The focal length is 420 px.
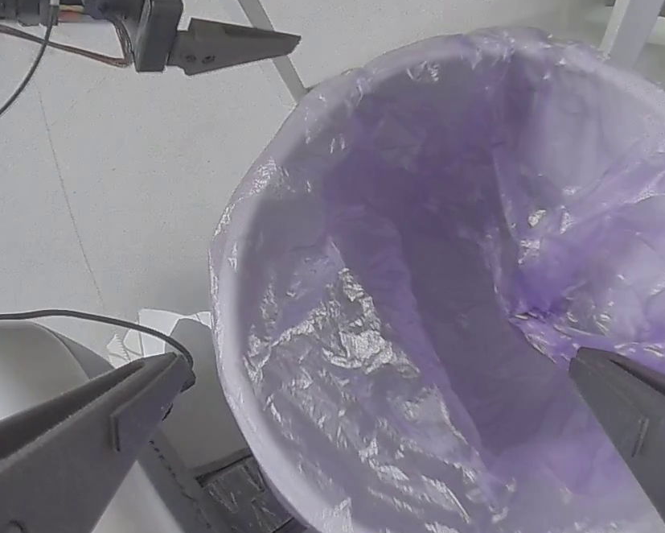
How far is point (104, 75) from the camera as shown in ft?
2.012

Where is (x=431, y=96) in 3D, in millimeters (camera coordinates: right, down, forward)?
(47, -80, 185)

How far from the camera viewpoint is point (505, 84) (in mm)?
178

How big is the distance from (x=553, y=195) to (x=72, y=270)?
563 millimetres

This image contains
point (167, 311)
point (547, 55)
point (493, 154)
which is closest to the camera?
point (547, 55)

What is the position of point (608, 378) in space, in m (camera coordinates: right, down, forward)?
(0.060, 0.028, 0.083)

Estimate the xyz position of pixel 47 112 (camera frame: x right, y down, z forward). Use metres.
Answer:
(-0.512, -0.241, 0.628)

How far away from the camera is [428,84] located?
0.180 m

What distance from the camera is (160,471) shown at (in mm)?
222

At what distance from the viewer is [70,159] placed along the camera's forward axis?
0.578 meters

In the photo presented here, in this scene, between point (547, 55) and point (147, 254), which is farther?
point (147, 254)

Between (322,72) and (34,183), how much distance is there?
19.45 inches

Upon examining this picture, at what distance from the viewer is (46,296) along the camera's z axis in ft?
1.716

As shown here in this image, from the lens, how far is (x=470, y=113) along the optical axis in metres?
0.191

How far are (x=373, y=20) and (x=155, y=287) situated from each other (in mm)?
430

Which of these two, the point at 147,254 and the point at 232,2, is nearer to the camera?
the point at 232,2

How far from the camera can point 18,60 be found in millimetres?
707

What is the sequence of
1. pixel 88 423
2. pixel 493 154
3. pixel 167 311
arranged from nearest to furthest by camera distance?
pixel 88 423 → pixel 493 154 → pixel 167 311

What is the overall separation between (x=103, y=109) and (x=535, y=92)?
64.3 centimetres

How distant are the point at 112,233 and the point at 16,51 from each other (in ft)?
2.035

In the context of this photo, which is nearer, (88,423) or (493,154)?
(88,423)

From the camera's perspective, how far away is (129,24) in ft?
0.598

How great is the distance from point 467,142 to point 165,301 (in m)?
0.386
